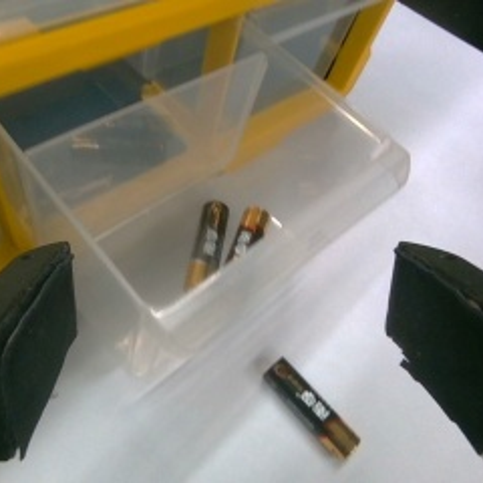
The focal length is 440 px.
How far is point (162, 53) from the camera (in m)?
0.208
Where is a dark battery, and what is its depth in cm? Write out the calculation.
Pixel: (320, 419)
Edges: (299, 420), (323, 398)
Span in the image = √((323 - 299)² + (420 - 398)²) = 33 px
True span ≈ 1.4 cm
Depth = focal length · true span / span in the image = 440 · 1.4 / 33 = 18.7 cm
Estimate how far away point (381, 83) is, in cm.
36.2
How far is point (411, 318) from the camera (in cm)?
8.9
